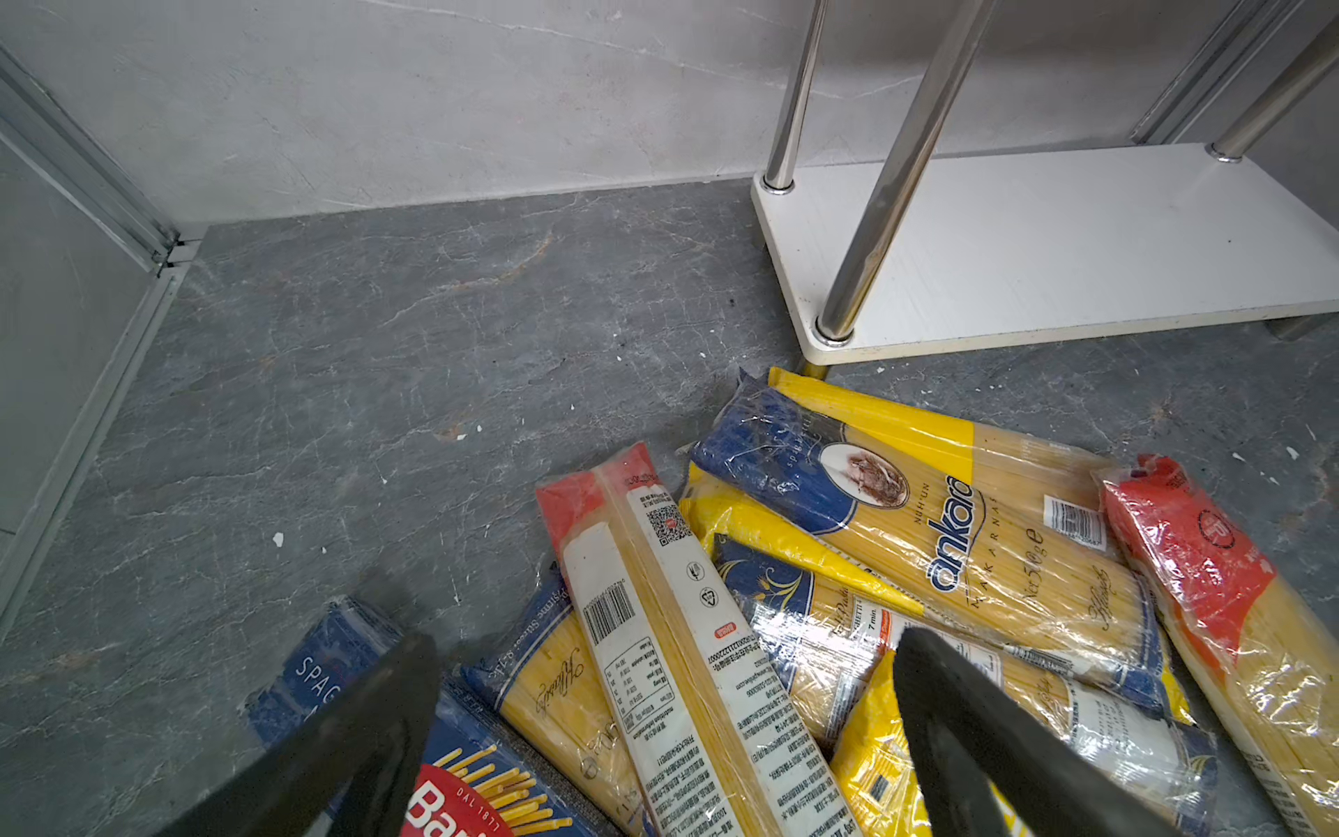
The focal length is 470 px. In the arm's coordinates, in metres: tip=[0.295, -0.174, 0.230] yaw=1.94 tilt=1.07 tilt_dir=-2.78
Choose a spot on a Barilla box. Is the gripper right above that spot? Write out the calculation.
Barilla box: pixel (490, 789)
Where the gripper would land: (659, 712)
Gap right in the picture ≈ -0.080 m
Gap up in the picture ≈ -0.027 m
Picture right, in the arm's axes = (cos(yaw), sin(yaw)) = (cos(1.94), sin(1.94)) = (-0.361, 0.933)
Picture up, in the arm's axes = (-sin(yaw), cos(yaw)) = (-0.933, -0.361)
Move = gap right × picture right + gap up × picture up = -0.080 × (-0.361, 0.933) + (-0.027) × (-0.933, -0.361) = (0.054, -0.065) m
New position = tip + move = (0.295, -0.174) + (0.054, -0.065) = (0.349, -0.239) m
Length of the move = √(0.054² + (-0.065)²) = 0.085 m
Lined up (within 0.02 m)? 0.085 ≥ 0.02, so no
